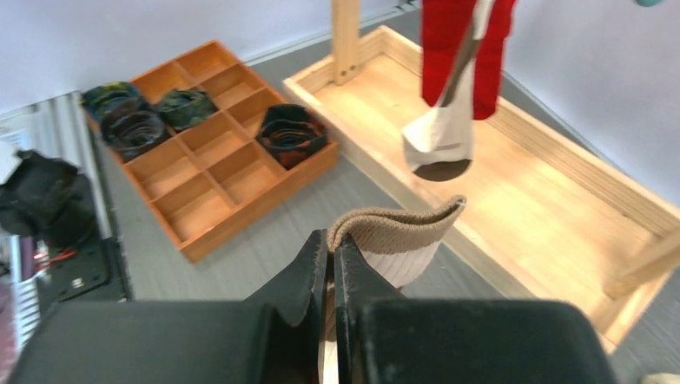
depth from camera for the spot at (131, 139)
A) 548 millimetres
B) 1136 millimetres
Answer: A)
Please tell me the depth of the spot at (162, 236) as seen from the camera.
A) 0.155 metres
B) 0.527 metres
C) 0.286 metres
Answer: B)
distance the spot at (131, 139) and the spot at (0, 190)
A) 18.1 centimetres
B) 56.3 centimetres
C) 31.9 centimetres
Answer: A)
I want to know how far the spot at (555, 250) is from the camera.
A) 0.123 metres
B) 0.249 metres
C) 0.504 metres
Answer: C)
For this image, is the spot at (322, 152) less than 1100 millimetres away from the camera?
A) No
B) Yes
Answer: B)
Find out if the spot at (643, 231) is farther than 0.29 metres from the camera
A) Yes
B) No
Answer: A)
